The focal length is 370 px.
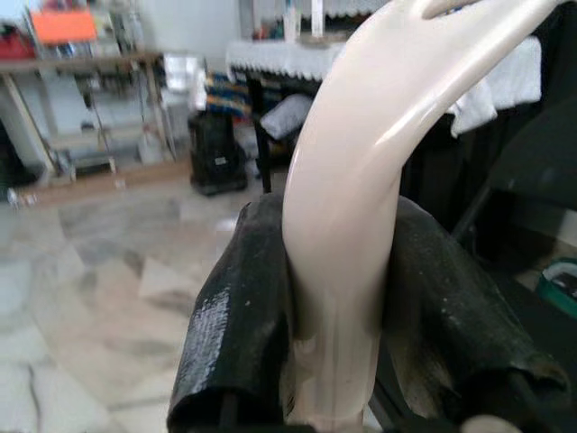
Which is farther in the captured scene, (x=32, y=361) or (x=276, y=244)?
(x=32, y=361)

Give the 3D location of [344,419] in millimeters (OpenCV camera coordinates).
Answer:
(14, 53, 93)

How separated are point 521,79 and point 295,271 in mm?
930

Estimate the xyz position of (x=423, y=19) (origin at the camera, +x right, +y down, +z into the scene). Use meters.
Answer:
(0.022, -0.032, 0.060)

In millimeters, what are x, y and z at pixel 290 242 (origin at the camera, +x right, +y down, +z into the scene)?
(0, 5, 65)

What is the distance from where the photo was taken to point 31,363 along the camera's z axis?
0.965m

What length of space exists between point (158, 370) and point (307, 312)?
0.999m

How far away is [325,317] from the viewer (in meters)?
0.070

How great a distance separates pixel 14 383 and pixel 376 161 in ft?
3.941

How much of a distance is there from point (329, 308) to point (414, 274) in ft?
0.055

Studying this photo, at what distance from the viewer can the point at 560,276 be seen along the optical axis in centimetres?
89.1

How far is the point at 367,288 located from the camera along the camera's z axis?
6.7 cm

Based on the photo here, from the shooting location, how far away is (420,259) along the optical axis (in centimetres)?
6.5

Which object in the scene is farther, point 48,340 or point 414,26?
point 48,340

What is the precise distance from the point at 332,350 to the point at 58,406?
1061 millimetres

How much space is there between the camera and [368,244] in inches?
2.43

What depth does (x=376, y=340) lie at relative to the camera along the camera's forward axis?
0.260 ft

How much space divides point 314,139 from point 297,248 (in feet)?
0.063

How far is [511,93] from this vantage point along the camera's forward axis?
2.586 ft

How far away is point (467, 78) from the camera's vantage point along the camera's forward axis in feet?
0.186
